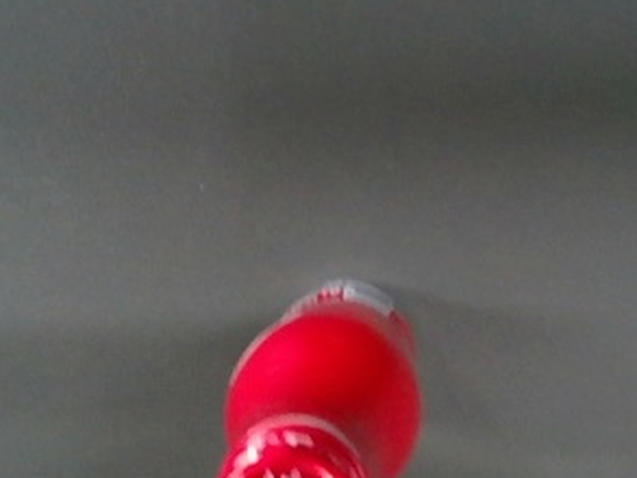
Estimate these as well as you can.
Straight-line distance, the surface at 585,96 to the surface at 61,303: 216 mm.
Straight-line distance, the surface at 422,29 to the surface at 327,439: 199 mm.
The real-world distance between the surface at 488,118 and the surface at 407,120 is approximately 30 mm.
